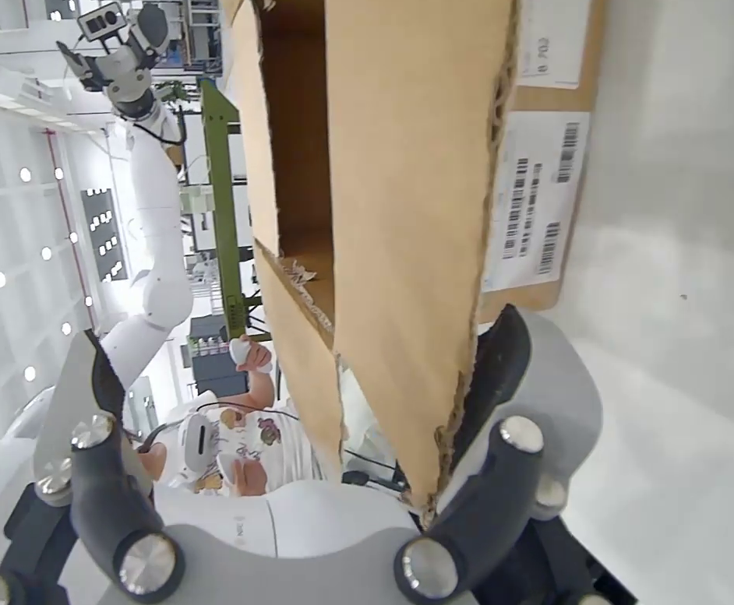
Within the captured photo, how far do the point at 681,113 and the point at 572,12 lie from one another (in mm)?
72

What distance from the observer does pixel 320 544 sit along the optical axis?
377 mm

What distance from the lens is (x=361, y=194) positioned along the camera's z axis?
143mm

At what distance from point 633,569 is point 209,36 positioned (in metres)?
6.703

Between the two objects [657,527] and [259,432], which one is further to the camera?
[259,432]

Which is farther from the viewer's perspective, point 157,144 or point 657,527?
point 157,144

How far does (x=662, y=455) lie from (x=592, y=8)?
24.3 centimetres

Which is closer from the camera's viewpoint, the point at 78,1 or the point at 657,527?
the point at 657,527

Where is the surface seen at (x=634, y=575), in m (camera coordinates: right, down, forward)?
(0.172, 0.174, 0.242)

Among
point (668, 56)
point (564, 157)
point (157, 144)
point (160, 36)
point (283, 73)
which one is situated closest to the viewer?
point (668, 56)

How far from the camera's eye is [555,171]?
0.743 ft

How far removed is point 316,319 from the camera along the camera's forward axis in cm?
25.2

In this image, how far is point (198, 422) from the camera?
0.819 meters

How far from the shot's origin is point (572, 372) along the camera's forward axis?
0.289 ft

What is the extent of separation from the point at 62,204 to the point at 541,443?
27.113ft

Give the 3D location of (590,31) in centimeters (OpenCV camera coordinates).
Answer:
(11.7, -14.2, 20.3)

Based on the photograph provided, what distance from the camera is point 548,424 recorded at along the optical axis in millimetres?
83

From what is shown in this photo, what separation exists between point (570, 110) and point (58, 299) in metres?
7.678

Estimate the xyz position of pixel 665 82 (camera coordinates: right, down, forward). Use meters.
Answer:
(0.144, -0.106, 0.189)

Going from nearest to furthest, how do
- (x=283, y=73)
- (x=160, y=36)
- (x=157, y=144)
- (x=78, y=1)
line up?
(x=283, y=73), (x=160, y=36), (x=157, y=144), (x=78, y=1)

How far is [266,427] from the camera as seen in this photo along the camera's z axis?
86.6 centimetres

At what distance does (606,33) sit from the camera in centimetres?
20.9

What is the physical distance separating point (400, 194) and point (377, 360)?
0.231ft
